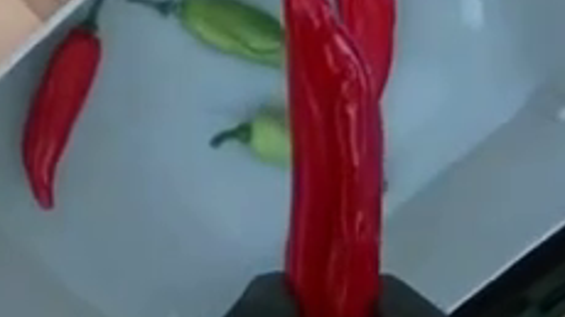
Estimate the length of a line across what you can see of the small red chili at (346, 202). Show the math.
Actual size ~ 1.1 cm
Opposite edges: (294, 204), (380, 202)
Size in the image = sqrt((380 - 294)**2 + (204 - 202)**2) = 86 px
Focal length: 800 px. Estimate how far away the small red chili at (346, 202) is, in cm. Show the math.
Depth = focal length * actual size / size in the image = 800 * 1.1 / 86 = 10.2 cm
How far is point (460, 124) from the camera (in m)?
0.267
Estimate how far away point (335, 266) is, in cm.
9.8
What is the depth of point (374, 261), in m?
0.100
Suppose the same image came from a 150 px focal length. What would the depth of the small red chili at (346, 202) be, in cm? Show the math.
Depth = focal length * actual size / size in the image = 150 * 1.1 / 86 = 1.9 cm
